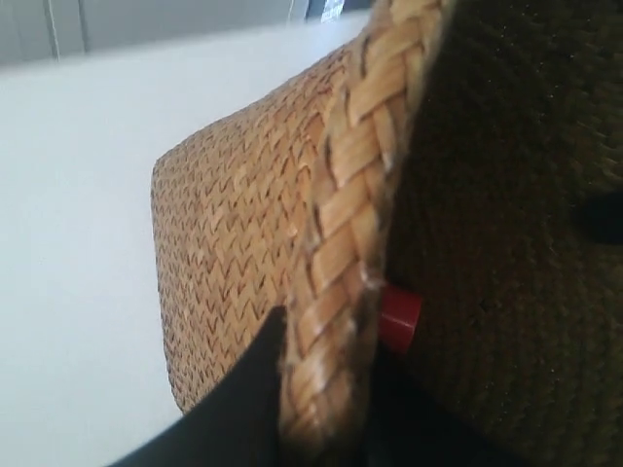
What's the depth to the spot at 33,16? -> Maybe 33.3 in.
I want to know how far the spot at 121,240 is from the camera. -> About 21.4 in from the camera.
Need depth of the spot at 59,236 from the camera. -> About 20.9 in from the camera.
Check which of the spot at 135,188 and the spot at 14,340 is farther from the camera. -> The spot at 135,188, I'd say.
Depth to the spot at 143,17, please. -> Its depth is about 37.7 in.
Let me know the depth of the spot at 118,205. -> Approximately 22.4 in.
